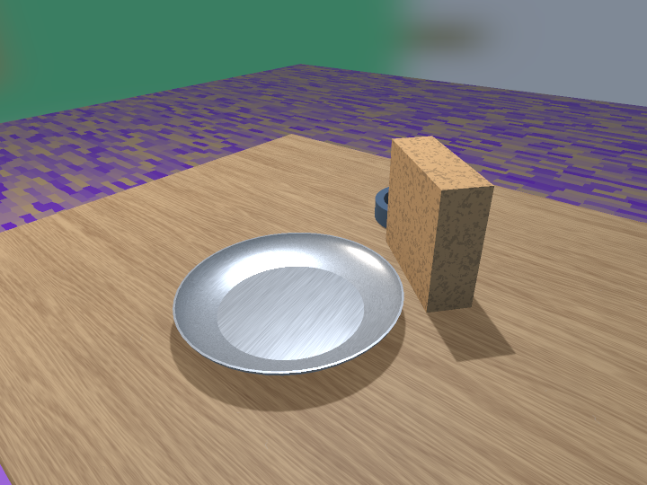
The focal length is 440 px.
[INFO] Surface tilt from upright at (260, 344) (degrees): 90
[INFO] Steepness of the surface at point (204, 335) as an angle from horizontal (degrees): 27
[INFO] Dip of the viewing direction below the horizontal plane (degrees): 31
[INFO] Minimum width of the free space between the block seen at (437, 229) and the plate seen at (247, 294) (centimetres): 1.9
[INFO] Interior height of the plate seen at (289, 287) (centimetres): 2.2
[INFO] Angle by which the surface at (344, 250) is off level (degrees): 38
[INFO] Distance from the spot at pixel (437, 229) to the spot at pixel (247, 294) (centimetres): 19.0
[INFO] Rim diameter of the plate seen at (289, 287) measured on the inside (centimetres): 20.1
